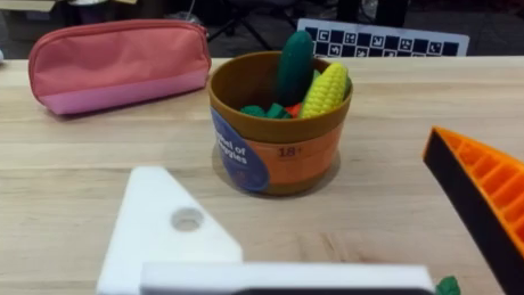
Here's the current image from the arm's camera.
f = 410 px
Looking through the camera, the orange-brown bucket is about 0.356 m away.
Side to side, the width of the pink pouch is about 0.109 m.
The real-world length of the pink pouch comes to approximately 0.234 m.
